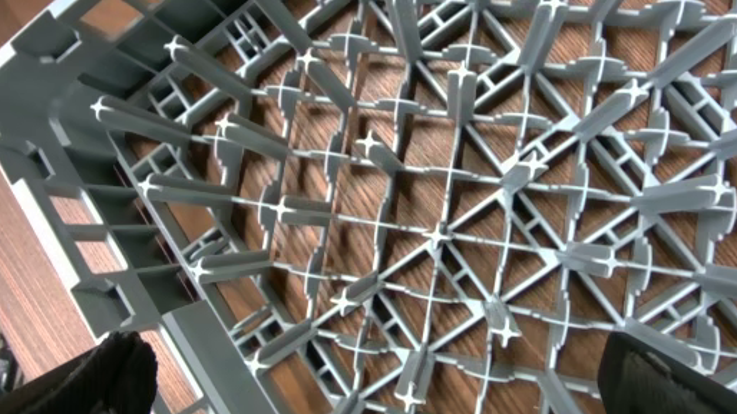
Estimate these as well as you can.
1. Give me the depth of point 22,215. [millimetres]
357 mm
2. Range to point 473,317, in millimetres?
282 mm
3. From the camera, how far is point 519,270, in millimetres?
282 mm
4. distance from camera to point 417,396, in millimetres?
255 mm
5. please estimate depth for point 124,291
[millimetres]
258 mm
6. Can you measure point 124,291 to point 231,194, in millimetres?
91 mm
